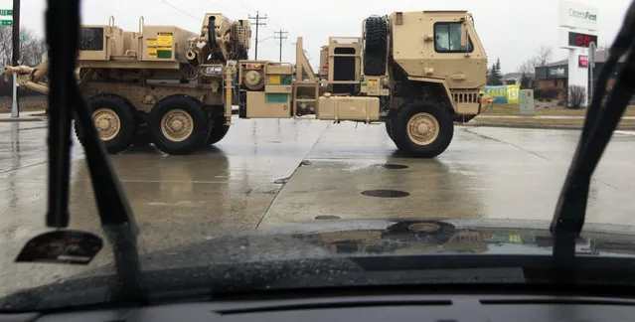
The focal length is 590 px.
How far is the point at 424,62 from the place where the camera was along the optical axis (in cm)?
1259

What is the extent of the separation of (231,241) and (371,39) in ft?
33.8

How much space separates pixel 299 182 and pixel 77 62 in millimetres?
7530

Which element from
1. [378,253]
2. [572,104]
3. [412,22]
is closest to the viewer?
[378,253]

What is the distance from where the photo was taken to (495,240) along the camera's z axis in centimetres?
282

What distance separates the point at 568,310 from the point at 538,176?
344 inches

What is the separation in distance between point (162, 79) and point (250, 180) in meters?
4.88

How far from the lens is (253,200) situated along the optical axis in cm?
783

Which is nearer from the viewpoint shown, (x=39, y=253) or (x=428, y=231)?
(x=39, y=253)

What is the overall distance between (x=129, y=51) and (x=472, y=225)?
1077cm

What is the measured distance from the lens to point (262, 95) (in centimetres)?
1323

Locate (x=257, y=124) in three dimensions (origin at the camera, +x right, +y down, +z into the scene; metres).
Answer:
(-2.79, -1.70, 27.69)

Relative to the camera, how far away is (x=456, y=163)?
12.2 meters

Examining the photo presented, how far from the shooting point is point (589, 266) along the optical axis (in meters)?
2.27

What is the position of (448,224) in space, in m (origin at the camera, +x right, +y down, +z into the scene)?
(0.78, 0.37, 3.50)

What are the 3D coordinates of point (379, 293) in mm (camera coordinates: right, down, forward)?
(225, 485, 2162)

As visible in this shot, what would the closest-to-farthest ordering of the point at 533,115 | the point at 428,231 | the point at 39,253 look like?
the point at 39,253 → the point at 428,231 → the point at 533,115

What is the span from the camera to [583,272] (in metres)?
2.24

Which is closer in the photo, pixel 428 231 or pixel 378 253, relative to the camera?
pixel 378 253

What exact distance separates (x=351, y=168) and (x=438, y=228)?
310 inches

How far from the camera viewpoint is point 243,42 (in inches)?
548

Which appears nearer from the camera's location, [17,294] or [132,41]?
[17,294]

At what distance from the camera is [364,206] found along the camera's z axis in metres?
7.48
